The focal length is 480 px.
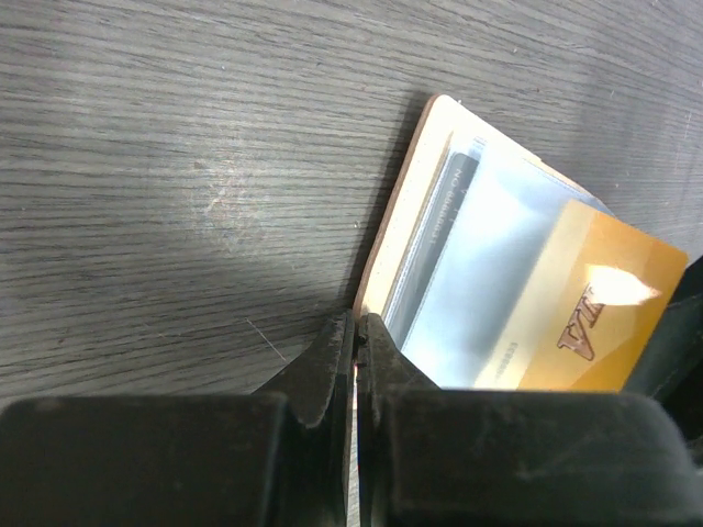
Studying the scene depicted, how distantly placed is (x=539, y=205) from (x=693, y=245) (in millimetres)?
254

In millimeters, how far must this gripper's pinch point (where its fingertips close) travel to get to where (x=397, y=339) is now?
21

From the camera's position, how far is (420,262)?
0.514ft

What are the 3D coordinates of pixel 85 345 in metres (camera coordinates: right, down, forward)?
(-0.059, 0.018, 0.106)

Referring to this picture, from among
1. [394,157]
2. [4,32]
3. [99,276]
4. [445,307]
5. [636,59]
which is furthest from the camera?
[636,59]

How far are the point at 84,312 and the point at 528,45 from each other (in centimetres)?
16.7

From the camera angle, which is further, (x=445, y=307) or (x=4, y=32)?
(x=445, y=307)

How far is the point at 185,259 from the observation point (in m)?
0.12

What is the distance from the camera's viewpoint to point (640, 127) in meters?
0.24

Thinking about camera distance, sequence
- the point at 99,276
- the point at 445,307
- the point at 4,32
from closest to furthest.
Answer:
the point at 4,32 → the point at 99,276 → the point at 445,307

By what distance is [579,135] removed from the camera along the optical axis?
0.21 m

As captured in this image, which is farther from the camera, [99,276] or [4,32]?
[99,276]

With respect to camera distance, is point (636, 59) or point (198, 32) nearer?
point (198, 32)

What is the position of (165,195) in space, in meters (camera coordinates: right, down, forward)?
(-0.042, -0.015, 0.108)

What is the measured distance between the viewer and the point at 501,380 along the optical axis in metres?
0.19

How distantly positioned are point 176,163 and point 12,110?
0.03 meters

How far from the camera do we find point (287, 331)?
0.14m

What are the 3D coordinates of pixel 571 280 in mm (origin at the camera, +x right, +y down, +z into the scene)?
(84, 6, 179)

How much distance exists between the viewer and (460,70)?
154mm

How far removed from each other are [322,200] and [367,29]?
0.05 m

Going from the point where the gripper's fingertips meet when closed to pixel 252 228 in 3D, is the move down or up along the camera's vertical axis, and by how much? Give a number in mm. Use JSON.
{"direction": "up", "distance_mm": 28}

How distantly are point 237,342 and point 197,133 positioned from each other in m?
0.06

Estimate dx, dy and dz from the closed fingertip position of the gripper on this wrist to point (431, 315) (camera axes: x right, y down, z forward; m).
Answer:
(0.028, -0.001, 0.017)

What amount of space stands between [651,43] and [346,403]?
24.0 centimetres

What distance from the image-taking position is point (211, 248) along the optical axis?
0.388 ft

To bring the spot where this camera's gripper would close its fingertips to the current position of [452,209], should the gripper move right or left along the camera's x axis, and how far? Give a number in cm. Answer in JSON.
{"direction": "right", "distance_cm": 3.3}

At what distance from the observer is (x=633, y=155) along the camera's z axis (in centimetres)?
24.8
